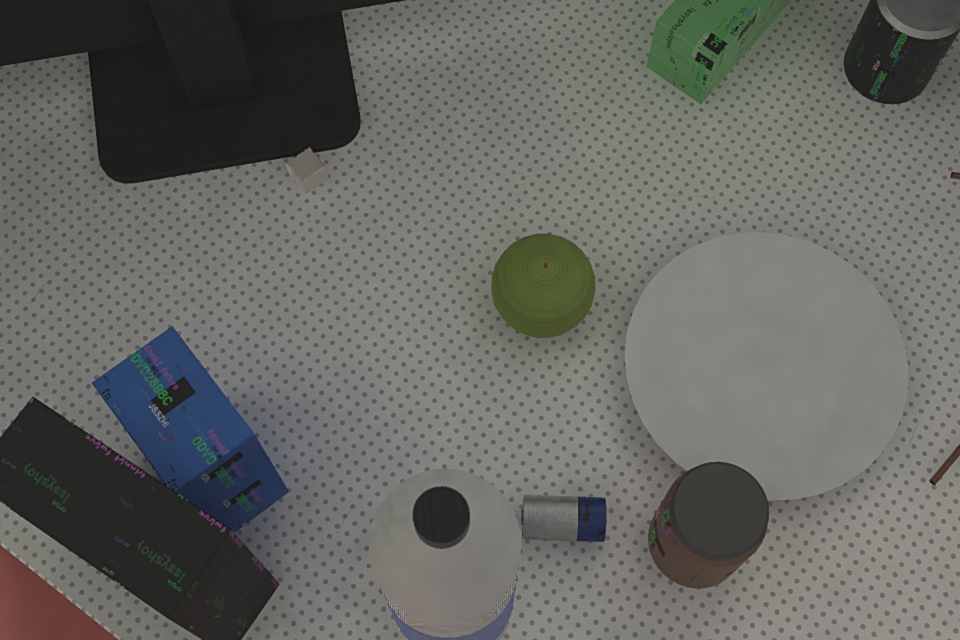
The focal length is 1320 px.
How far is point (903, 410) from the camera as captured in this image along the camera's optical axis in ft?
3.303

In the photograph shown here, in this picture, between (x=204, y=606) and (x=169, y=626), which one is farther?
(x=169, y=626)

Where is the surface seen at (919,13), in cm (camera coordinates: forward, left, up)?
(102.8, -34.1, 23.8)

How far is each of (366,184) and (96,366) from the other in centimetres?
26.2

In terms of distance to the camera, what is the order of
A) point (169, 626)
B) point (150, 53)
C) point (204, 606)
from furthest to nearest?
point (150, 53), point (169, 626), point (204, 606)

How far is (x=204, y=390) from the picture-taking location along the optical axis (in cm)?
86.3

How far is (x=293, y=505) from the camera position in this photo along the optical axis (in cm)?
100.5

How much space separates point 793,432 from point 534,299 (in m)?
0.227

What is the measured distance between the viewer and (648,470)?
1014 mm

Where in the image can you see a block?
[307,170]

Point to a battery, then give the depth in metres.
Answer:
(563,518), 0.969 metres

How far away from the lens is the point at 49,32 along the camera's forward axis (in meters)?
1.019

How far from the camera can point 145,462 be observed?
1.017 m

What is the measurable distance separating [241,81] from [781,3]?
1.518ft

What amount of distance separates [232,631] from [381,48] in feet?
1.672

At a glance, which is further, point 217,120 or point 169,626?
point 217,120

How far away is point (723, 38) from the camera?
1064mm

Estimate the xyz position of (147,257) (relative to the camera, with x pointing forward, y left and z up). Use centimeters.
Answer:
(107.7, 27.1, 5.1)

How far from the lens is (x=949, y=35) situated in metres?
1.027
